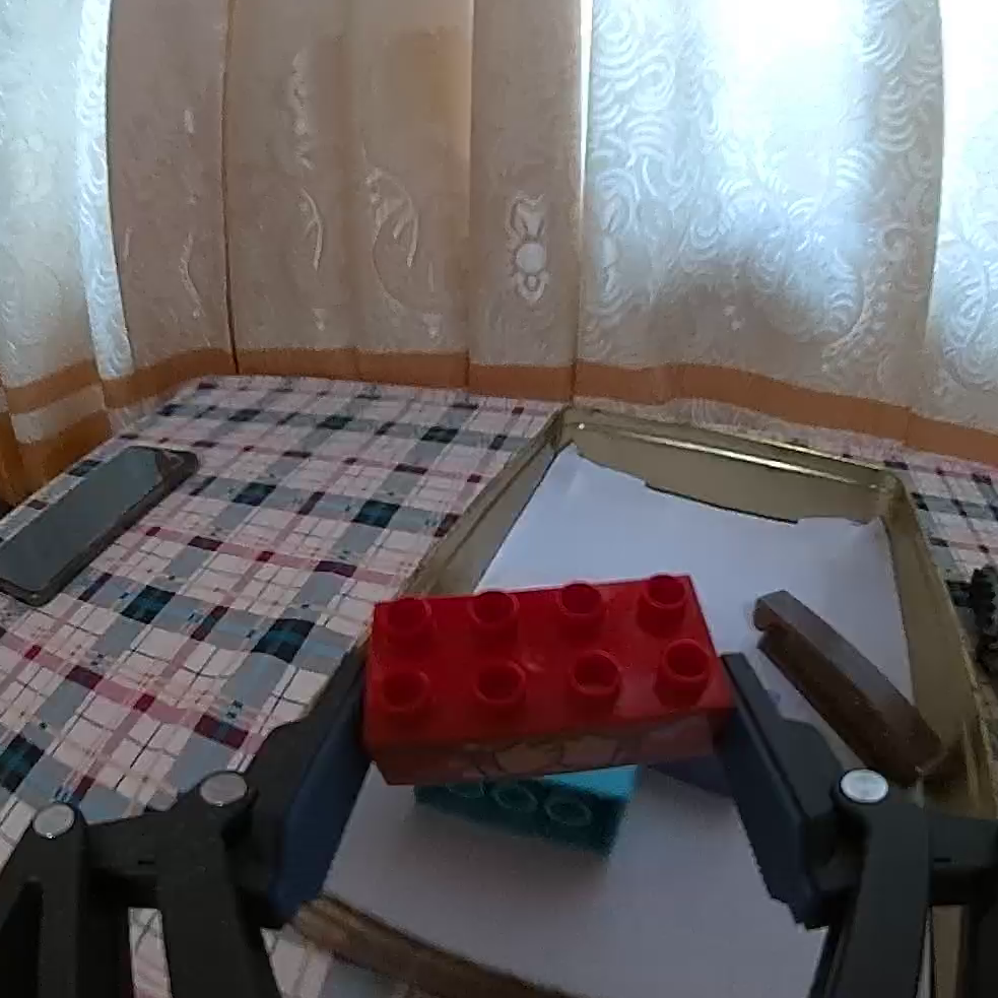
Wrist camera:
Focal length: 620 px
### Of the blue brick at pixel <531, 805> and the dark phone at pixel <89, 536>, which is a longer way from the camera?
dark phone

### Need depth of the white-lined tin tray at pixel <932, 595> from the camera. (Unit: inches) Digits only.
8.7

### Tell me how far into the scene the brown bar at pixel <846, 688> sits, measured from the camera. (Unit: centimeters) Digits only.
20.2

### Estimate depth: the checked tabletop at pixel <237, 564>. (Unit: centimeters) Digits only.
28.6

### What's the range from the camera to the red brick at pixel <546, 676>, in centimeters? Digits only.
10.0

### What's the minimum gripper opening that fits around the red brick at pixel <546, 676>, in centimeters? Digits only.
3.3

